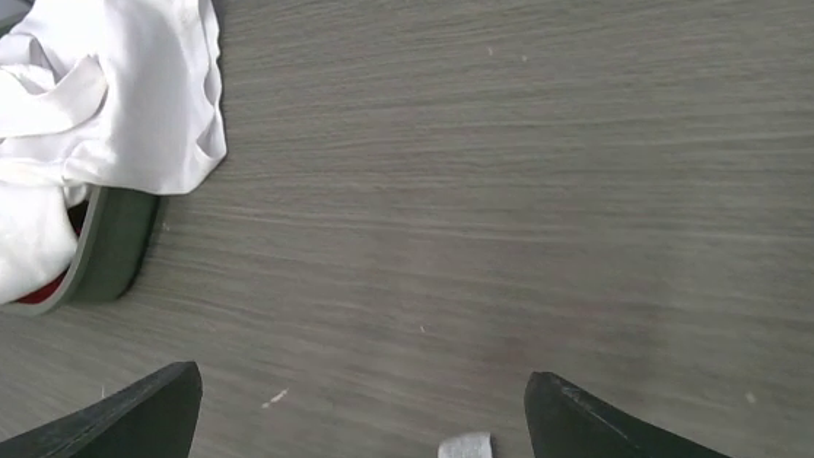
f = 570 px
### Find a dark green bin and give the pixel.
121,242

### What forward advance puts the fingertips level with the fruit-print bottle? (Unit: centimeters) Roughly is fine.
Not found

